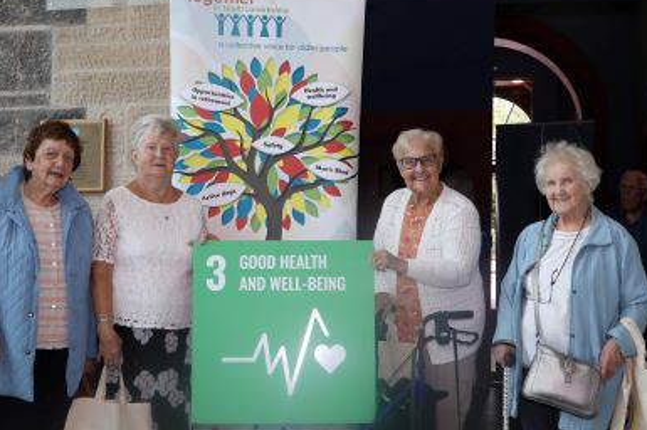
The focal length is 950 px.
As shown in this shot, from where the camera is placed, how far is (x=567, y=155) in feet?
10.3

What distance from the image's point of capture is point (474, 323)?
3340 millimetres

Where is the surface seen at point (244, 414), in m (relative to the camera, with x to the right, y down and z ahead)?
(-0.27, 0.67, 3.18)

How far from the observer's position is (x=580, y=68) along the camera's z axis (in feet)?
22.1

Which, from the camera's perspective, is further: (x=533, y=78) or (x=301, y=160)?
(x=533, y=78)

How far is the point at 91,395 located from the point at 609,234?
1.80 m

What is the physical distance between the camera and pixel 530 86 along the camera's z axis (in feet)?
27.5

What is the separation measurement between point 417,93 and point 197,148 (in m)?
2.12

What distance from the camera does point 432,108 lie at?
209 inches

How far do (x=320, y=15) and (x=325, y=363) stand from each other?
4.24ft

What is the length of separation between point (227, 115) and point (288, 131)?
233 mm

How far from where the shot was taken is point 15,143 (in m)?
4.20

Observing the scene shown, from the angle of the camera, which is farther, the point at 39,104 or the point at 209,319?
the point at 39,104

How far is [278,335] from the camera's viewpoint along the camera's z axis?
3.22 m

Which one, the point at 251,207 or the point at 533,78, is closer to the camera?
the point at 251,207

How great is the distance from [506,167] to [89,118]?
76.4 inches

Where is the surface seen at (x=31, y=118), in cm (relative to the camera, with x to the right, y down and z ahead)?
(-129, -43, 419)

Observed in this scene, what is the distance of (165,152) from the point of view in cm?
317

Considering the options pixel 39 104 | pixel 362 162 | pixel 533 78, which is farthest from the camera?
pixel 533 78

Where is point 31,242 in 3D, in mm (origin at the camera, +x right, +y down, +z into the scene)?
(-909, 86, 2937)

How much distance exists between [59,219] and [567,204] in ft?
5.40

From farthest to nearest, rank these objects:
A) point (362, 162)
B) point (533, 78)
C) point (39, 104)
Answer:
point (533, 78), point (362, 162), point (39, 104)

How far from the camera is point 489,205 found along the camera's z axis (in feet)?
18.5
